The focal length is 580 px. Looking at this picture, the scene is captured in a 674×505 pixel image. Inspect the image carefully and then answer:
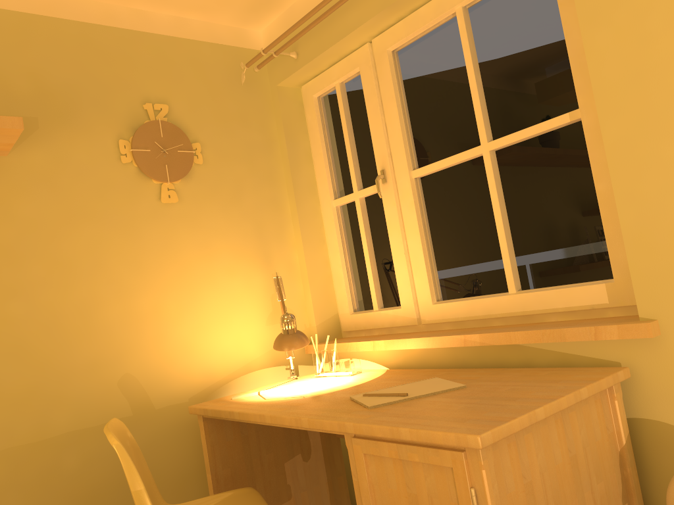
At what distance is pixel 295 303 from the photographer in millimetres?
2767

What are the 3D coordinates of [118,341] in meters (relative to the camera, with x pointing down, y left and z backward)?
(0.34, 0.84, -2.23)

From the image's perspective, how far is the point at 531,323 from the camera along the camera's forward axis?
79.3 inches

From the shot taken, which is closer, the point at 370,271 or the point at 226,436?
the point at 226,436

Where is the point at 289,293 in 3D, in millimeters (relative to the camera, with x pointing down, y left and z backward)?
(194, 225, -2755)

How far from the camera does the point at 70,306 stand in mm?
2147

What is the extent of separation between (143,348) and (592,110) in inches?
71.3

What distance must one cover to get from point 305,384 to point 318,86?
141 cm

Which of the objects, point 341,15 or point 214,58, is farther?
point 214,58

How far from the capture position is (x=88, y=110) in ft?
7.56

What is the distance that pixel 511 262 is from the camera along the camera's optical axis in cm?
207

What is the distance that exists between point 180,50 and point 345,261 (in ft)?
3.97

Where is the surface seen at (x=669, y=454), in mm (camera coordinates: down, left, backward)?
(544, -897, -1574)

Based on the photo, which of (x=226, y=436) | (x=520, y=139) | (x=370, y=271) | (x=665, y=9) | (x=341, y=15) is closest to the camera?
(x=665, y=9)

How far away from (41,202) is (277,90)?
122 cm

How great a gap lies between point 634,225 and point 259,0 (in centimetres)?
186

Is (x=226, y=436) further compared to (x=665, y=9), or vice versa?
(x=226, y=436)

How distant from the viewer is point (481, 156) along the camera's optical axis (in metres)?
2.14

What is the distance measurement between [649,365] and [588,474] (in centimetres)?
35

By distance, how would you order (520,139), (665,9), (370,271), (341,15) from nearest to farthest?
(665,9) → (520,139) → (341,15) → (370,271)

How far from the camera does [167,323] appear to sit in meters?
2.36

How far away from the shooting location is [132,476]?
5.04 feet

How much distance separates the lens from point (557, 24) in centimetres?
188
